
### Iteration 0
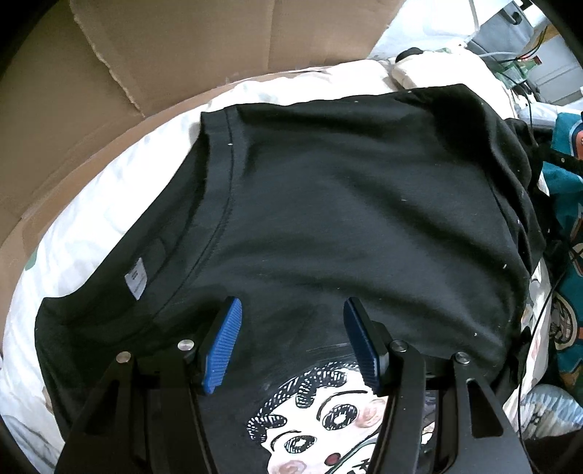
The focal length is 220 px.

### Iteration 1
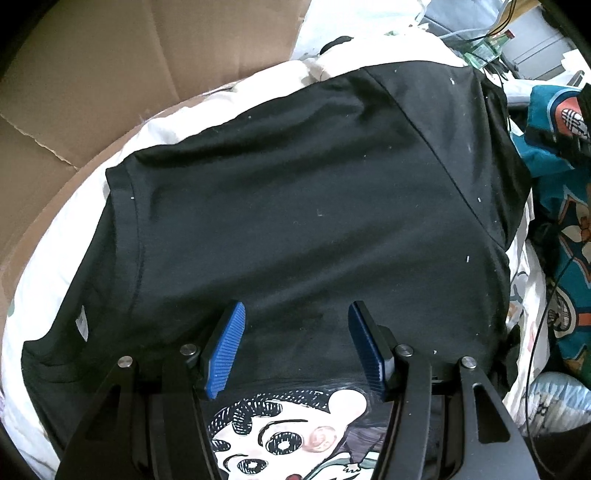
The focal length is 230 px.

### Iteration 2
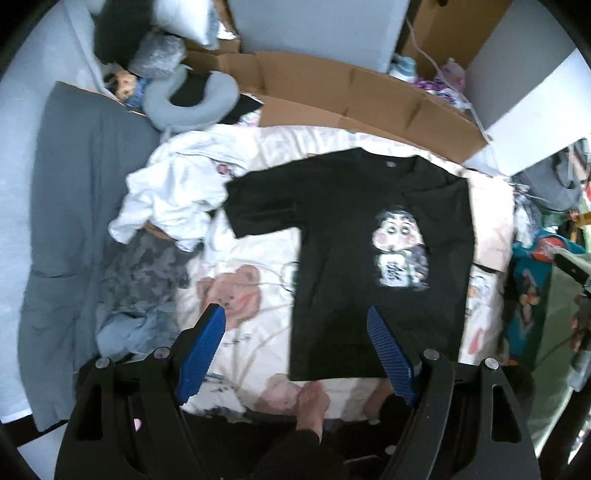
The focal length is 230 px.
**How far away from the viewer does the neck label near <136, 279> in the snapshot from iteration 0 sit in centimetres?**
The camera depth at the neck label near <136, 279> in the snapshot from iteration 0 is 12.1 centimetres.

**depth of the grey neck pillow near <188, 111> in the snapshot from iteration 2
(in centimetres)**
The z-distance from the camera to the grey neck pillow near <188, 111> in the snapshot from iteration 2 is 50.3 centimetres.


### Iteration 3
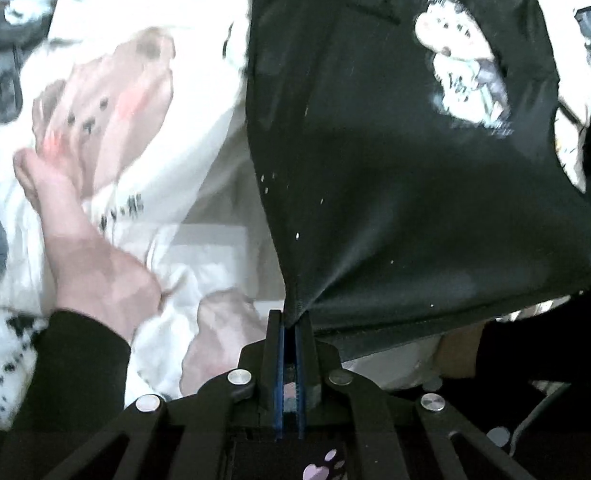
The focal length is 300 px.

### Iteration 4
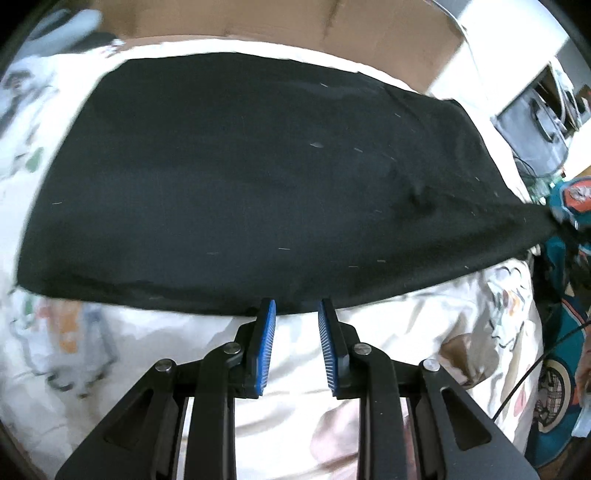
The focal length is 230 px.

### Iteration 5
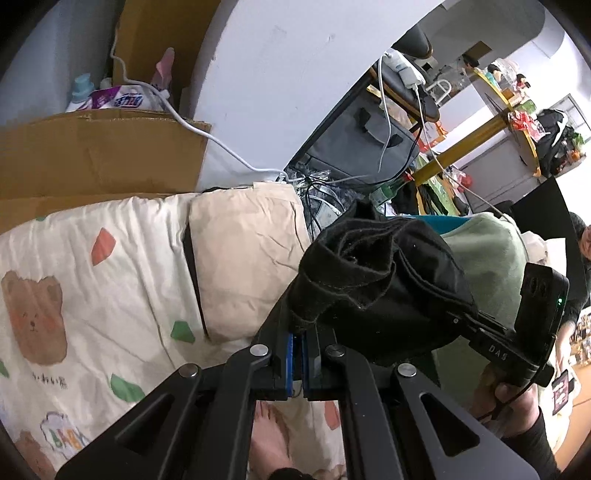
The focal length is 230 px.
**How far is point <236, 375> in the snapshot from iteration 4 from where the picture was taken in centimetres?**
The range from the camera to point <236, 375> in the snapshot from iteration 4 is 7.0 centimetres.

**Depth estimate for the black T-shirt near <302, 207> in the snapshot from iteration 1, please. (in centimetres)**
The picture puts the black T-shirt near <302, 207> in the snapshot from iteration 1 at a depth of 14.5 centimetres.

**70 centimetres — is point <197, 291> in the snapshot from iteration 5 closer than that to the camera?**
Yes

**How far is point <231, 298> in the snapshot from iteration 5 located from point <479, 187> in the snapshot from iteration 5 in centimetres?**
A string stretched from point <231, 298> in the snapshot from iteration 5 to point <479, 187> in the snapshot from iteration 5 would measure 267.5 centimetres.

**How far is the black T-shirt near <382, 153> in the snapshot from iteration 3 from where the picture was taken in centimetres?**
The black T-shirt near <382, 153> in the snapshot from iteration 3 is at a depth of 26.1 centimetres.

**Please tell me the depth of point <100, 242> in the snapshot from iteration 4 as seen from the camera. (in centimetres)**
Seen from the camera, point <100, 242> in the snapshot from iteration 4 lies at a depth of 12.3 centimetres.

